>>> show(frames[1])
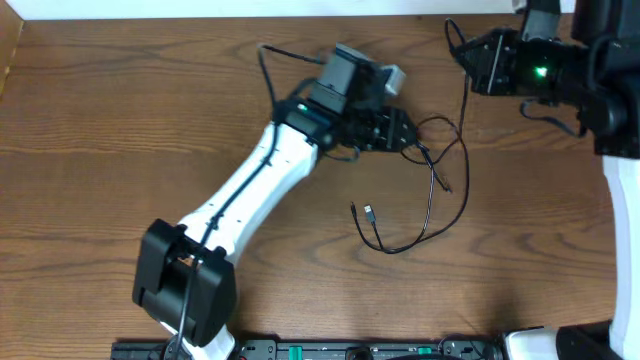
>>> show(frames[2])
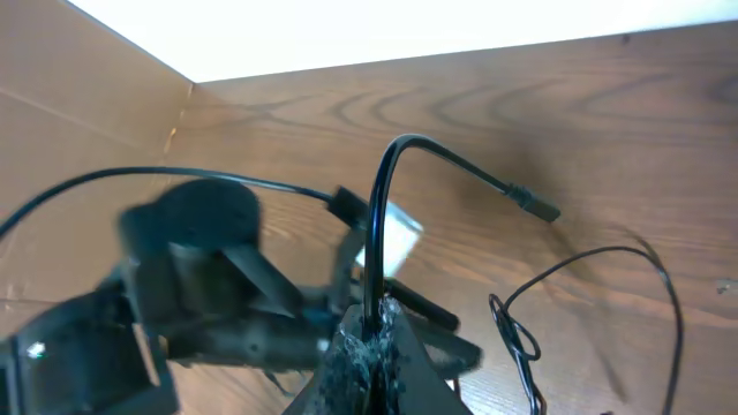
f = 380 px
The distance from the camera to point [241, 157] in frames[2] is 803mm.
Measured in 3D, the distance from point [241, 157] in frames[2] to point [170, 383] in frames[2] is 651mm.
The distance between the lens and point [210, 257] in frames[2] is 181mm.
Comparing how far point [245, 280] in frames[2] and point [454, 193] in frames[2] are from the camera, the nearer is point [245, 280] in frames[2].
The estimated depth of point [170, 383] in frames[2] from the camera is 204mm.
